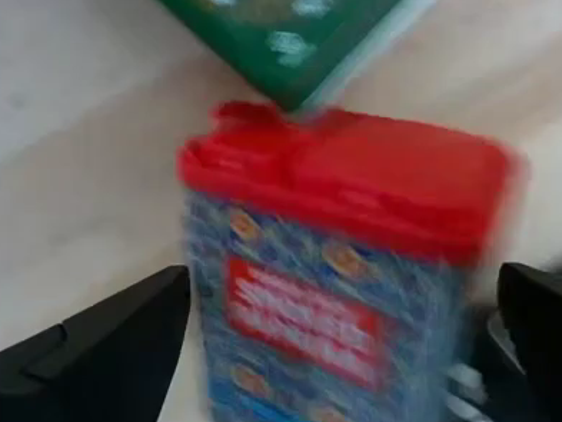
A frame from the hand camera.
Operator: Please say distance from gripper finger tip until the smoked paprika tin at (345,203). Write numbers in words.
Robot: Three centimetres.
